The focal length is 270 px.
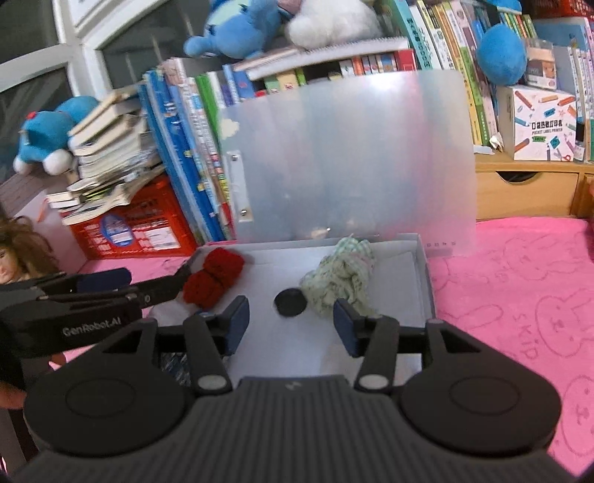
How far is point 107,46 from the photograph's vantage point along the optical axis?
496mm

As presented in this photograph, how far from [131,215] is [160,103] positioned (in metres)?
0.216

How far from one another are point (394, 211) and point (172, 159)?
322 millimetres

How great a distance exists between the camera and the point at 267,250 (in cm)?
35.9

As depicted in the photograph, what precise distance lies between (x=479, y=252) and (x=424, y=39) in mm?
280

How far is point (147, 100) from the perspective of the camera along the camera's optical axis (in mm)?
324

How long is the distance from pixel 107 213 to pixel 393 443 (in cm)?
57.2

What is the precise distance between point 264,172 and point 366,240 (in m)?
0.158

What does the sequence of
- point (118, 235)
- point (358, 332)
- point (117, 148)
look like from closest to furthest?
point (358, 332), point (117, 148), point (118, 235)

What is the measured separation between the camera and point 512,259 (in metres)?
0.260

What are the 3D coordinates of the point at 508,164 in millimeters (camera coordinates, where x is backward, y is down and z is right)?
(-272, -93, 281)

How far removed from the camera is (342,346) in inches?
9.34

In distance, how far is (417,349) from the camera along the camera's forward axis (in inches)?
3.18

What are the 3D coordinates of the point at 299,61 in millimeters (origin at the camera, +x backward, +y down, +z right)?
(-292, -215, 7)

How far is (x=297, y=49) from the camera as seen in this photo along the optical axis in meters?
0.296

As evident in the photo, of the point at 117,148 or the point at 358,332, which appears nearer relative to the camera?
the point at 358,332

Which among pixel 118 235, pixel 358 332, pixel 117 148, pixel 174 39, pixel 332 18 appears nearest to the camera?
pixel 358 332

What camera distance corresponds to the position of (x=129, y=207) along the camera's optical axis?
1.411ft

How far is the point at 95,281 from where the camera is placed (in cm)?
19.7

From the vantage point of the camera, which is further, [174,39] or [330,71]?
[174,39]

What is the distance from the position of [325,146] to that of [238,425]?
315 mm

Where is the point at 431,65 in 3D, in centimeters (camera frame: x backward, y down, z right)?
(-27.1, -21.7, 17.6)

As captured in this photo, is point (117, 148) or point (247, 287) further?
point (117, 148)
